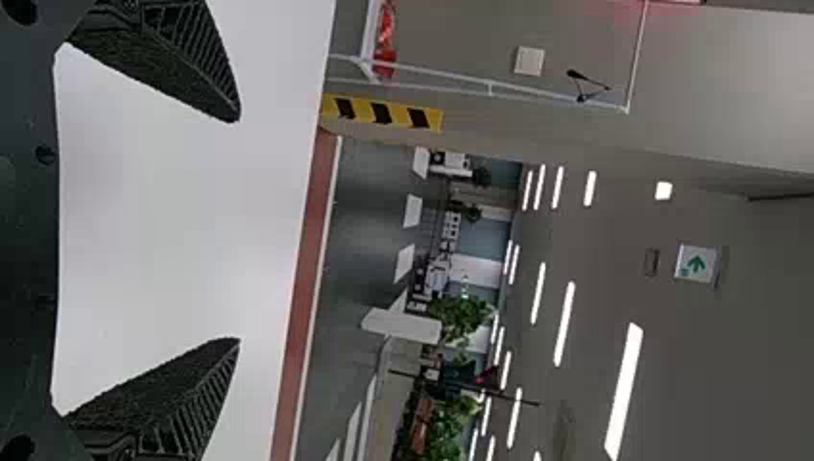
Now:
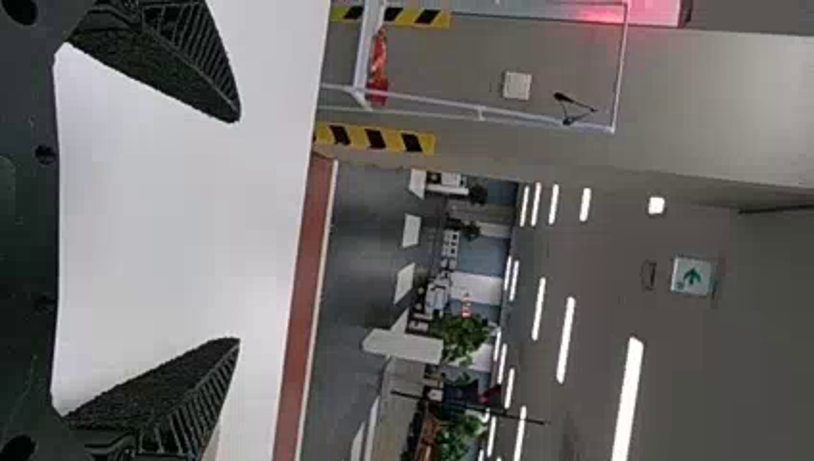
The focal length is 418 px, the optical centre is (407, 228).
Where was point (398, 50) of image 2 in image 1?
[407, 19]
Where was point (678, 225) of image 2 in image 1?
[685, 212]
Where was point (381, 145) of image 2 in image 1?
[386, 119]
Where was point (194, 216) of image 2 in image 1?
[191, 163]
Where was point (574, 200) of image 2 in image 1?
[579, 184]
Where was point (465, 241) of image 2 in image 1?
[466, 223]
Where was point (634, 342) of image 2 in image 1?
[633, 329]
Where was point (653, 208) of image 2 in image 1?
[660, 193]
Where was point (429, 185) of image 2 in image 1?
[432, 166]
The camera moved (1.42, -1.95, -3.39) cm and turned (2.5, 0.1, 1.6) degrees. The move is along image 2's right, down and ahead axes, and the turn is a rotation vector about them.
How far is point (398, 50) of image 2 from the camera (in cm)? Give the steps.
Same point in image 1: (407, 19)
Lens distortion: small
Without the rotation = (407, 19) rotated by (-2.5, -0.1, -1.6) degrees = (401, 41)
Shift in y = 41 - 50 = -9 px, too small to triangulate
Depth by eye ≈ 209.6 cm
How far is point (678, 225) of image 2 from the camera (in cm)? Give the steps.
Same point in image 1: (685, 212)
Lens distortion: small
Without the rotation = (685, 212) rotated by (-2.5, -0.1, -1.6) degrees = (683, 223)
Shift in x = 683 - 678 = 5 px, too small to triangulate
Depth by eye ≈ 333.0 cm
